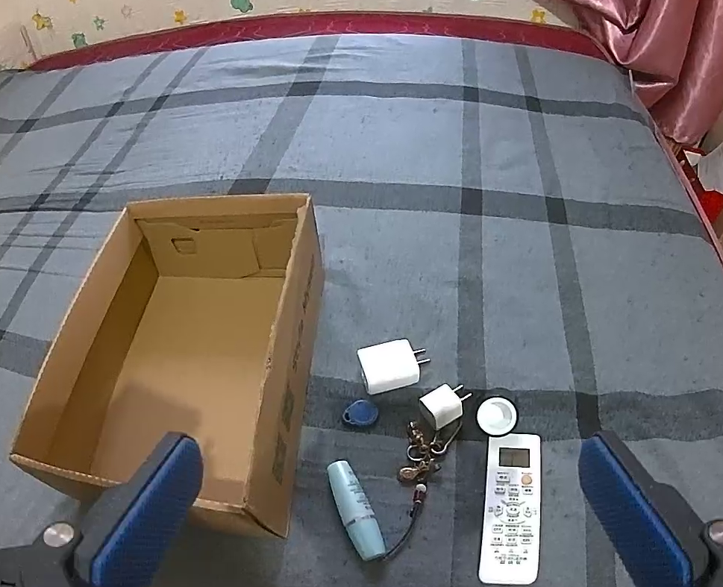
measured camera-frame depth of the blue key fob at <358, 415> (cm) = 40.9
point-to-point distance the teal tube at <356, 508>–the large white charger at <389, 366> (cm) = 13.6
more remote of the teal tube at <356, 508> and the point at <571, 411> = point at <571, 411>
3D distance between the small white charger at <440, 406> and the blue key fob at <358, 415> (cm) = 7.5
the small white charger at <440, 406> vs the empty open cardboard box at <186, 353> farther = empty open cardboard box
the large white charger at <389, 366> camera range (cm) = 42.1
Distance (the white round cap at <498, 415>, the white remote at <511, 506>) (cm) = 8.0
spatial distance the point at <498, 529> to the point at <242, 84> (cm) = 86.1
